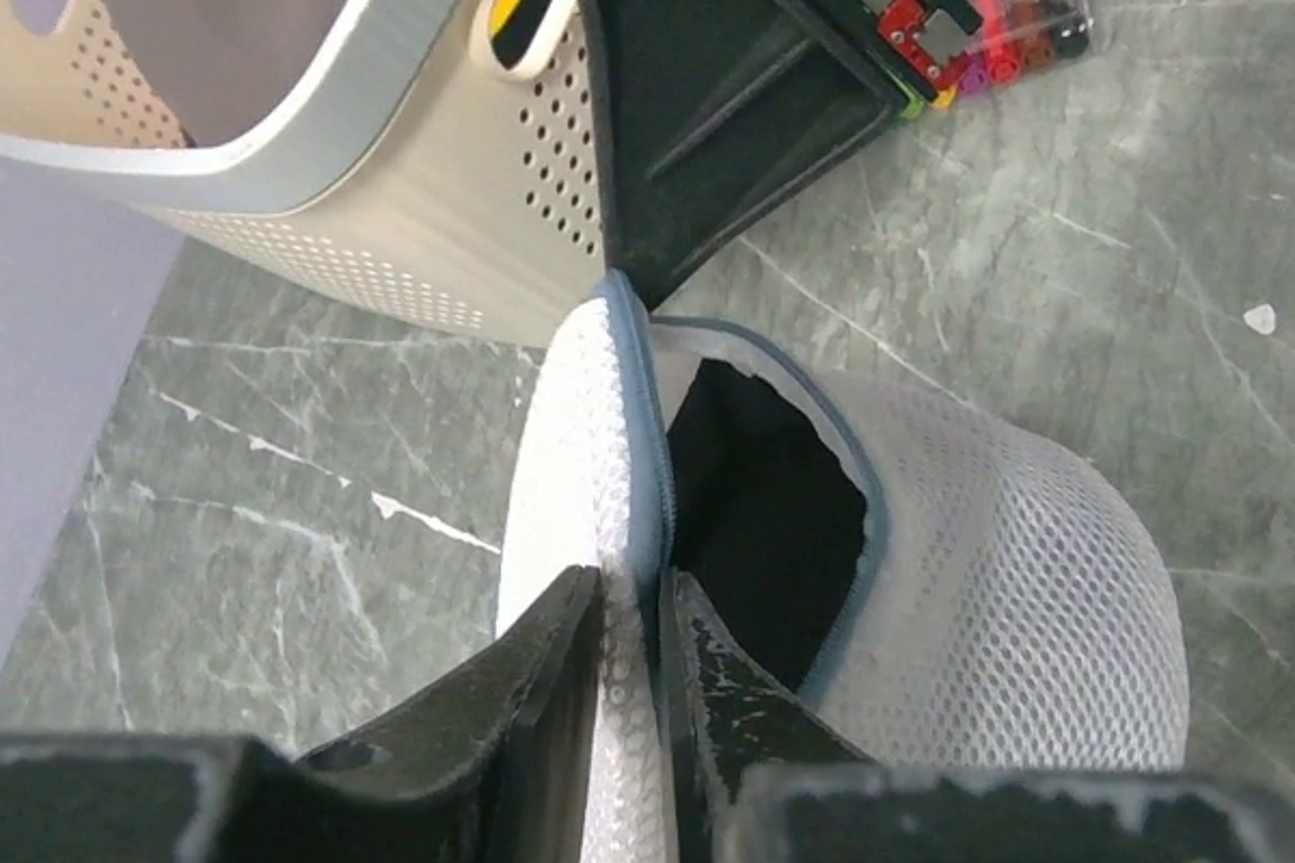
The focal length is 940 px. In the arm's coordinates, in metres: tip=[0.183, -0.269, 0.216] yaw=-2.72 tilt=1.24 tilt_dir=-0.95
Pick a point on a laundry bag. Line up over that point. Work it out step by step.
Laundry bag: pixel (922, 559)
Spot straight below the gripper: (630, 587)
Error right in the image ≈ 0.032 m
Error up in the image ≈ 0.014 m
Image right, in the arm's axes = (cos(yaw), sin(yaw)) = (cos(-2.72), sin(-2.72)) = (-0.912, -0.409)
Image up, in the arm's axes = (-sin(yaw), cos(yaw)) = (0.409, -0.912)
Move = error right × image right + error up × image up = 0.032 × (-0.912, -0.409) + 0.014 × (0.409, -0.912) = (-0.023, -0.026) m
New position = tip + move = (0.183, -0.269) + (-0.023, -0.026) = (0.160, -0.295) m
Distance to move = √((-0.023)² + (-0.026)²) = 0.035 m
Lined up before the move (within 0.02 m)? 0.035 ≥ 0.02, so no
